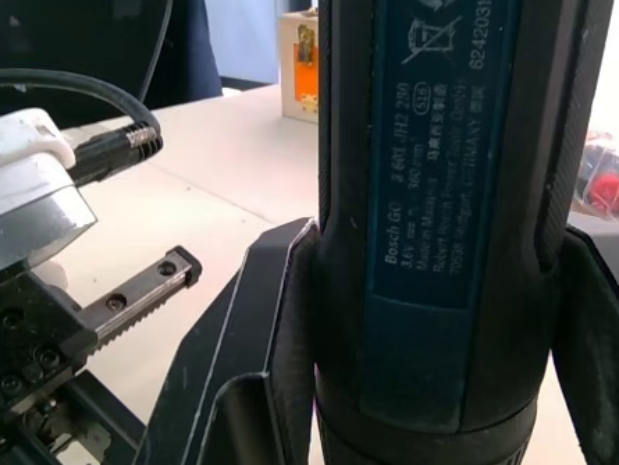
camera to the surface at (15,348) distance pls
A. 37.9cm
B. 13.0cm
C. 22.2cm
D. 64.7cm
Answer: B
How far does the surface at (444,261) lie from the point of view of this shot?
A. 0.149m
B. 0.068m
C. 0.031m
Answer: B
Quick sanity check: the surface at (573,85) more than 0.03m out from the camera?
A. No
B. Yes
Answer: B
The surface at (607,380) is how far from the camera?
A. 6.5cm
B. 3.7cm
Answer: A
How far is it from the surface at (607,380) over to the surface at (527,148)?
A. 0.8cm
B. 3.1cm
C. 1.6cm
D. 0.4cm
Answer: B
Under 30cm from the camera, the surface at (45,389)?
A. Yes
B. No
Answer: A
